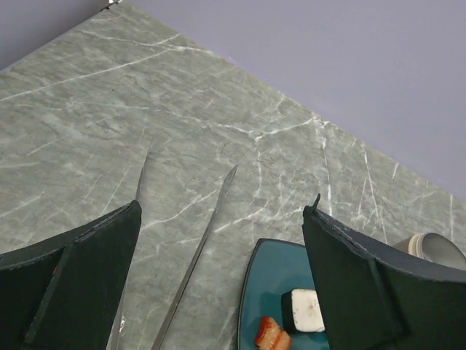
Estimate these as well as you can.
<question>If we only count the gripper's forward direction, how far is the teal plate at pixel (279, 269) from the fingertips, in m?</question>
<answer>0.045 meters.</answer>
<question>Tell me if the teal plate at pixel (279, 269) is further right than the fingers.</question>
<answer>Yes.</answer>
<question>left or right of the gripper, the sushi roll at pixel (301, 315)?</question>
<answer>Right.</answer>
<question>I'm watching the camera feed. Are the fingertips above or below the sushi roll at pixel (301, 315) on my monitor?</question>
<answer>Above.</answer>
